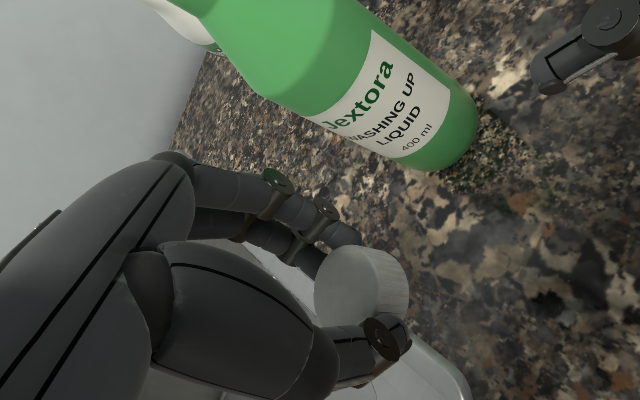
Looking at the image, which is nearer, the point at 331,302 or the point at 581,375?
the point at 331,302

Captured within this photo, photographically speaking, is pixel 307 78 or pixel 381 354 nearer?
pixel 381 354

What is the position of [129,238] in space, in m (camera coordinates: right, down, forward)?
(-0.035, 0.007, 0.080)

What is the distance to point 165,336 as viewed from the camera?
0.247 ft

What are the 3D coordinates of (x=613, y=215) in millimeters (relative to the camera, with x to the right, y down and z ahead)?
(141, 7, 209)

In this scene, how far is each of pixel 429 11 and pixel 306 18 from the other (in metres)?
0.18

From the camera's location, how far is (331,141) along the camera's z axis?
14.60 inches

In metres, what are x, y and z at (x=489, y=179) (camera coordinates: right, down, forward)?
(0.101, -0.012, 0.259)

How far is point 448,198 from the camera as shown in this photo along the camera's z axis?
276 millimetres

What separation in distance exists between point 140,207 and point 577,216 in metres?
0.21

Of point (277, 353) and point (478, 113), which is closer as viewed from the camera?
point (277, 353)

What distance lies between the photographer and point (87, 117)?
55.3 centimetres

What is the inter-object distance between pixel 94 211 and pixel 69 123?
54.4 centimetres

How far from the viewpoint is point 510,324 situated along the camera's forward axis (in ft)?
0.76

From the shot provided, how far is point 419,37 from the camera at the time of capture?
0.33 metres

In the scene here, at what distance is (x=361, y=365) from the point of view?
4.35 inches

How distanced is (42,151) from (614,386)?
60.4 cm

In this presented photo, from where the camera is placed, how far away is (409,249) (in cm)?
28.8

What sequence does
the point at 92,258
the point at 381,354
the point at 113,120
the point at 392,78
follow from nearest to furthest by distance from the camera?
the point at 92,258
the point at 381,354
the point at 392,78
the point at 113,120

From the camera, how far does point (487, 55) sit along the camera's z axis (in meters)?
0.28

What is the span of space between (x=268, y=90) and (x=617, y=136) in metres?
0.17

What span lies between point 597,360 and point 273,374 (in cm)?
18.3

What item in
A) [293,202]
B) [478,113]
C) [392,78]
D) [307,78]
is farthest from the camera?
[478,113]
